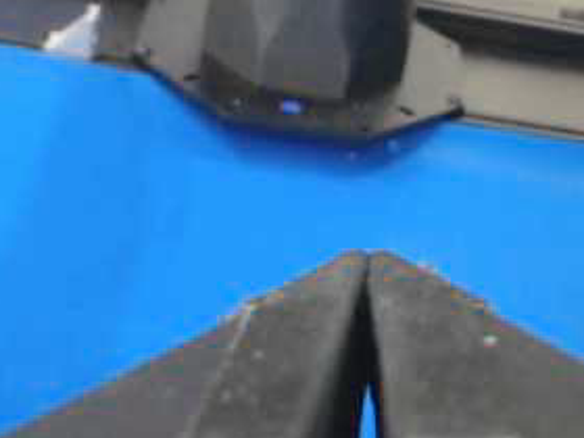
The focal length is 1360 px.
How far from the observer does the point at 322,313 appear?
129 mm

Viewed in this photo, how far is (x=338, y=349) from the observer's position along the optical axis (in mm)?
120

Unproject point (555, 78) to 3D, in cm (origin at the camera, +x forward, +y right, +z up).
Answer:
(90.0, 17.6, 9.4)

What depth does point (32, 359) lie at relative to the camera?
1.936 ft

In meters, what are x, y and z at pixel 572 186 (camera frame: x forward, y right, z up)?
(0.788, 0.164, 0.019)

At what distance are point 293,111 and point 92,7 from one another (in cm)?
16.7

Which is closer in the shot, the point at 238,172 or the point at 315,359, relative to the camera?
the point at 315,359

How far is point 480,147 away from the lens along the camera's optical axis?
0.810 m

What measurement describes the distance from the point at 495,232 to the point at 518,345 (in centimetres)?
62.8

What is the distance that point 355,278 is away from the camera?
0.145 metres

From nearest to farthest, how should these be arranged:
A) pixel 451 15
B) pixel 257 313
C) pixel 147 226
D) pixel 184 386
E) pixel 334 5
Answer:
pixel 184 386
pixel 257 313
pixel 147 226
pixel 334 5
pixel 451 15

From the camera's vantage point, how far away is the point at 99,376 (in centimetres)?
58.9

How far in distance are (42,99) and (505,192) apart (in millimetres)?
268

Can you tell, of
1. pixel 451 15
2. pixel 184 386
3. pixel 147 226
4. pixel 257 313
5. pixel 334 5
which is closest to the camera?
pixel 184 386

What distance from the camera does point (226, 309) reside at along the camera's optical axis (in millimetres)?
644

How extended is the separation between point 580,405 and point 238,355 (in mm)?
30

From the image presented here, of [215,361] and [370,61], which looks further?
[370,61]

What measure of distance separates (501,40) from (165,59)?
258 mm

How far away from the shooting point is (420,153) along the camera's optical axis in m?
0.793

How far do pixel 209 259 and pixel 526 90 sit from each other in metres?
0.297

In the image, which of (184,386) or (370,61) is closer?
(184,386)

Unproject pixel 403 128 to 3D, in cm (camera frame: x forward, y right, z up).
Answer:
(78.9, 6.5, 5.3)

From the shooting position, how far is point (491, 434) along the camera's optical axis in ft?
0.300
